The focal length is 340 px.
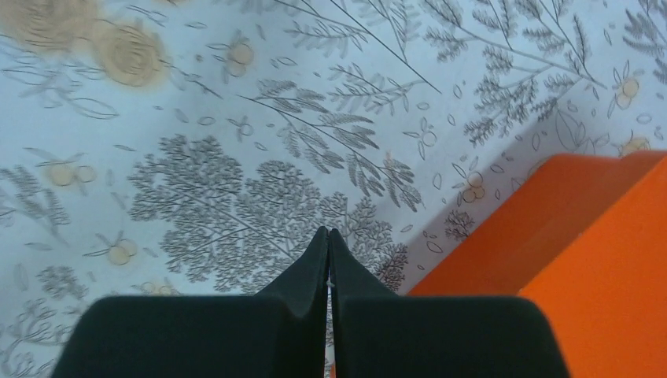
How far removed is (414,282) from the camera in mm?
198

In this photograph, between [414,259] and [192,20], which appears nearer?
[192,20]

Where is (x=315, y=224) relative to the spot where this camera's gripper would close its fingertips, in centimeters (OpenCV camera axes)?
(-0.8, -0.1, 3.5)

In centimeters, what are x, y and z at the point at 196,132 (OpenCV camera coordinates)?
(-7.0, -3.0, 16.9)

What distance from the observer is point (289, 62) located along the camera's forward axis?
170 mm

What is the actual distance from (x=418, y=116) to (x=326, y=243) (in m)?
0.10

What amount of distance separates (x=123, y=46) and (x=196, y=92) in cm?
3.9

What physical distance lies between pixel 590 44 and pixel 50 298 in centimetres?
32.2

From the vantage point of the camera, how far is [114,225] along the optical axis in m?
0.17

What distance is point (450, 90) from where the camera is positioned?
7.16 inches

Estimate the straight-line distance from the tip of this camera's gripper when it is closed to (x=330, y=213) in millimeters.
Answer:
36

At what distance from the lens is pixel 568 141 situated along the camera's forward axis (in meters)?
0.20

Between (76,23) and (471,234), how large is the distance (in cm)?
22.8

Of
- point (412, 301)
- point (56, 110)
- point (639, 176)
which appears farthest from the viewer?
point (56, 110)

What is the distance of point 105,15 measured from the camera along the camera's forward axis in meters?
0.16

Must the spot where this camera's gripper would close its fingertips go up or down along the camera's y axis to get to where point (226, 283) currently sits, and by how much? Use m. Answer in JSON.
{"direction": "down", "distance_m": 0.031}

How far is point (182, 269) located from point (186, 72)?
0.10 meters

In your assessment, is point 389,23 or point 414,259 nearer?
point 389,23

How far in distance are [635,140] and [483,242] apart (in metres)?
0.12

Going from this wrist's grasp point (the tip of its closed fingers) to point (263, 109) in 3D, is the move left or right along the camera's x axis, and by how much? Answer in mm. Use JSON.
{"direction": "left", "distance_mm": 35}

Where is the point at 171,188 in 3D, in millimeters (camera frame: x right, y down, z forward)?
(-84, -2, 172)

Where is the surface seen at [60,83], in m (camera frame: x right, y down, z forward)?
(-0.130, -0.052, 0.158)

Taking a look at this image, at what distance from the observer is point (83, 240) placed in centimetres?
17.1

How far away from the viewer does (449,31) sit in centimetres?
17.7

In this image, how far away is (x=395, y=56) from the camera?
0.575 ft

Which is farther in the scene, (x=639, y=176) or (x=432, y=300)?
(x=639, y=176)

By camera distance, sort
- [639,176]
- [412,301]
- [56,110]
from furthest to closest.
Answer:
[56,110], [639,176], [412,301]
